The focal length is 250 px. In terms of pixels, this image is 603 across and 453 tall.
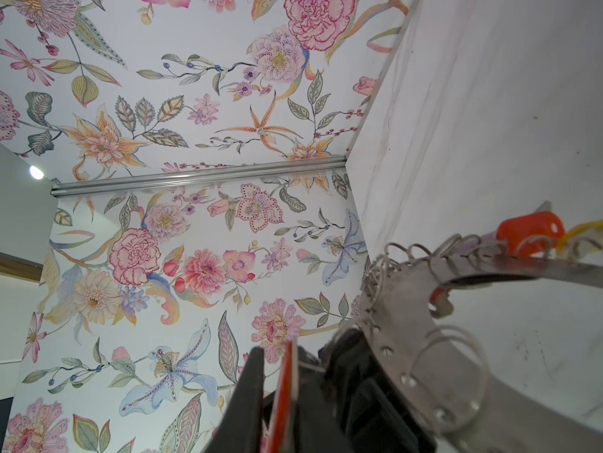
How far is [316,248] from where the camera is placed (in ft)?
2.609

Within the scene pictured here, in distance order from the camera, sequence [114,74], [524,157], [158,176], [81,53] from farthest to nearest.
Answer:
[158,176]
[114,74]
[81,53]
[524,157]

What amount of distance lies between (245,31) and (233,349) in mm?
693

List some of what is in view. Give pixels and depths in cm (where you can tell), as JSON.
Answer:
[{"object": "red-tagged key", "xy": [287, 373], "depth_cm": 8.2}, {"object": "keyring", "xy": [392, 314]}]

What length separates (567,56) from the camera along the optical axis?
0.850ft

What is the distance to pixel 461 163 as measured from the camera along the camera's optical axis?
390 millimetres

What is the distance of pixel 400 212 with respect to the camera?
557 mm

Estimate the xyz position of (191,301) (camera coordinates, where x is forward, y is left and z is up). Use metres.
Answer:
(0.693, 0.314, -0.197)

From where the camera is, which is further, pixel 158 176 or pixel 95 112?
pixel 158 176

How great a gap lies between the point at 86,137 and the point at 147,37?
34.2cm

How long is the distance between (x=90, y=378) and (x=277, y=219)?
0.628 m

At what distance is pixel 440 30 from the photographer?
396 millimetres

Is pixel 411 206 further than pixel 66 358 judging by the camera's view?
No

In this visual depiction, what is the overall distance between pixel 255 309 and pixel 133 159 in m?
0.553

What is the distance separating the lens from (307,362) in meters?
0.088

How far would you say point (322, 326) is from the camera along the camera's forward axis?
28.28 inches

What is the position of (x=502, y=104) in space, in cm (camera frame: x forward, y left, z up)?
(32.2, -23.7, 13.7)

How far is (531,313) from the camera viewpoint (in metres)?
0.324
